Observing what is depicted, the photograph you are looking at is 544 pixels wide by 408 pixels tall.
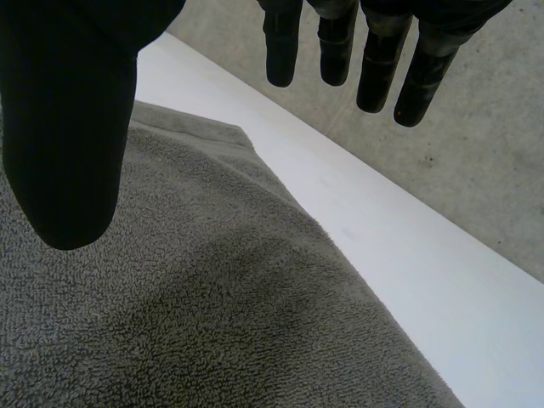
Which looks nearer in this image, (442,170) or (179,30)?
(442,170)

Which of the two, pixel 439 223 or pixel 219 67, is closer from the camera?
pixel 439 223

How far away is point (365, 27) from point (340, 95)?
135 millimetres

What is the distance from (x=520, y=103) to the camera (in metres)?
0.55

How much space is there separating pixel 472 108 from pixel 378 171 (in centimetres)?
19.9

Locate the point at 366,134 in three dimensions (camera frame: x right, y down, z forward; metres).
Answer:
(0.203, -0.138, 0.696)

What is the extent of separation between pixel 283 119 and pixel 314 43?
17.8 centimetres

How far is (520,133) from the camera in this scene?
1.847ft

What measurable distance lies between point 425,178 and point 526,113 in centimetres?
18.9

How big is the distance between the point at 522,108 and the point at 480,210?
18.6 centimetres

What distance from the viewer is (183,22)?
0.88 m

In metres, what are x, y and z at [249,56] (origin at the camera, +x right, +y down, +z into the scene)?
(-0.047, -0.346, 0.797)

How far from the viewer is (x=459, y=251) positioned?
1.807 feet

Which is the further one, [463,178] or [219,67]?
[219,67]

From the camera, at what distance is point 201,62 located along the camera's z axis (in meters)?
0.79

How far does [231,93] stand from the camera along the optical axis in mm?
695

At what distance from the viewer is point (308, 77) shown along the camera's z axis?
0.73 metres

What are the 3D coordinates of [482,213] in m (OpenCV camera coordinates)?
(0.396, 0.023, 0.617)

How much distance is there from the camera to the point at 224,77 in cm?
77.0

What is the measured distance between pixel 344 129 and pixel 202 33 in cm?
45.2

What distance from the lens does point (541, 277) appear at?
591 millimetres
